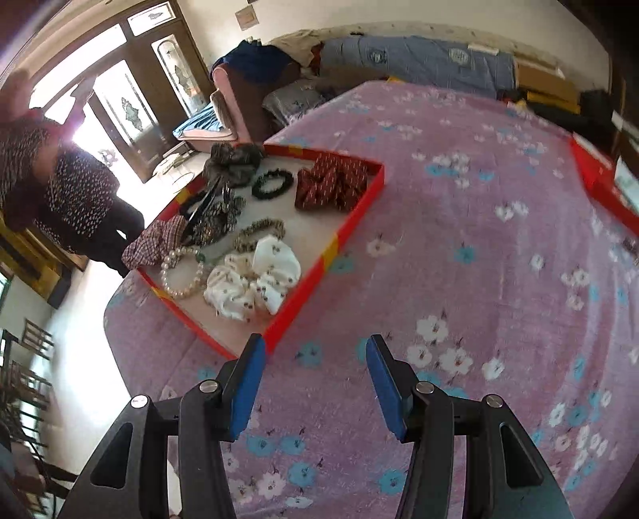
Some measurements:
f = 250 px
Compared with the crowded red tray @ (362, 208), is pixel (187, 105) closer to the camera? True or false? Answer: False
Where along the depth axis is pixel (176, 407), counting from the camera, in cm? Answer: 6.6
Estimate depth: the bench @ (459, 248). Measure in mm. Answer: 216
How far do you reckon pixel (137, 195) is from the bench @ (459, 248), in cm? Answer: 347.7
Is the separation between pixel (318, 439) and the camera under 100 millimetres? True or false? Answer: False
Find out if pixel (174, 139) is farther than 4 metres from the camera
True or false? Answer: False
